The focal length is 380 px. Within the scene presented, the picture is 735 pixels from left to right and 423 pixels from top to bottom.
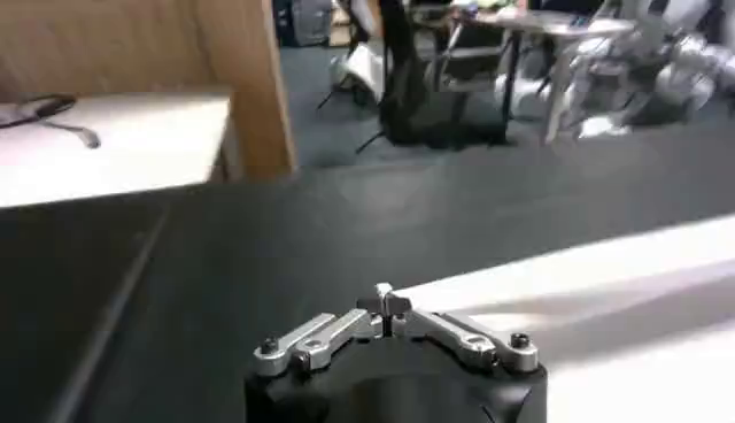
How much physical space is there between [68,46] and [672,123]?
2.525m

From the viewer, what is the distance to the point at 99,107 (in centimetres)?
94.7

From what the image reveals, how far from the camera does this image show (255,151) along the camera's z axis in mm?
1121

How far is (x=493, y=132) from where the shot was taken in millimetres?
1661

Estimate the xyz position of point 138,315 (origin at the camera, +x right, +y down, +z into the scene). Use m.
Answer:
(-0.209, 0.096, 0.347)

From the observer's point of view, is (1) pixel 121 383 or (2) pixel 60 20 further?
(2) pixel 60 20

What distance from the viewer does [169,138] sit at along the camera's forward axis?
73.9 centimetres

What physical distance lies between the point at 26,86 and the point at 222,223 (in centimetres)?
104.6

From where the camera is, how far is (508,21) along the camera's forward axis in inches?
68.95

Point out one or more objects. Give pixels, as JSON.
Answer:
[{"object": "white cloth", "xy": [597, 312]}]

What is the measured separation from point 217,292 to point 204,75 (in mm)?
1031

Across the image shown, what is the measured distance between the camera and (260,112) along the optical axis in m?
1.026

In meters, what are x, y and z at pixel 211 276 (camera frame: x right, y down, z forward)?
(-0.156, 0.066, 0.385)

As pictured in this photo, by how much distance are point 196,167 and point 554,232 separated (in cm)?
53.9

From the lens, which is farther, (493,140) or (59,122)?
(493,140)

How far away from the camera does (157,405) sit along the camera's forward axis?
274mm

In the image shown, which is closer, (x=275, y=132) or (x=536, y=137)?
(x=275, y=132)

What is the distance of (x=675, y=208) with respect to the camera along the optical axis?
438 mm
